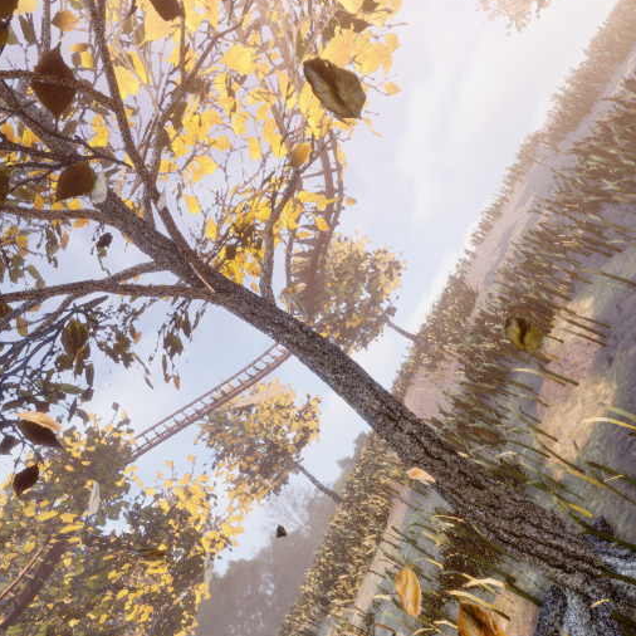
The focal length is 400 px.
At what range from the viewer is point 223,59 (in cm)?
596

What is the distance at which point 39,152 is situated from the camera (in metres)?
3.12

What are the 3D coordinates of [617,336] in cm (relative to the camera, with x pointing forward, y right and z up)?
(744, 526, -34)

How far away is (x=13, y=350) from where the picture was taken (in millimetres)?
3782

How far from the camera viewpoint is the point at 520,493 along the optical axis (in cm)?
735

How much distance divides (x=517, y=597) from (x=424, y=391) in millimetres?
18693

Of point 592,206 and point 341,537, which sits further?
point 341,537

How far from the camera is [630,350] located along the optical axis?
6830 millimetres

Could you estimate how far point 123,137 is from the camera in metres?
3.56

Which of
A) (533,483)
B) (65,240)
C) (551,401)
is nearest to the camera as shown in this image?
(533,483)

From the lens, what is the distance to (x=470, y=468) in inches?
171

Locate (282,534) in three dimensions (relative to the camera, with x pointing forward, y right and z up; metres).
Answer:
(3.17, -0.30, -1.75)

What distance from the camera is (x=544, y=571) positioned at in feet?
13.9

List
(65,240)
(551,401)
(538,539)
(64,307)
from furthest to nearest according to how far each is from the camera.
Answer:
1. (551,401)
2. (65,240)
3. (64,307)
4. (538,539)

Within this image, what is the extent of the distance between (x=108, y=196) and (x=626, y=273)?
935cm

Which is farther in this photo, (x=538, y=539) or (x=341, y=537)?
(x=341, y=537)

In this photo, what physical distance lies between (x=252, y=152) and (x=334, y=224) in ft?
40.6

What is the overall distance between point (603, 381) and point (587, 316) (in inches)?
99.2

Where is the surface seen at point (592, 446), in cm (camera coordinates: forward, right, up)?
(637, 418, -199)

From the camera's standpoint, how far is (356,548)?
17.5m

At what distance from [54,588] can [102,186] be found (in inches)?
1082

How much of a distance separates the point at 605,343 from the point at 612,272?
230 centimetres

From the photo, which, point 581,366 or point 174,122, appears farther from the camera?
point 581,366
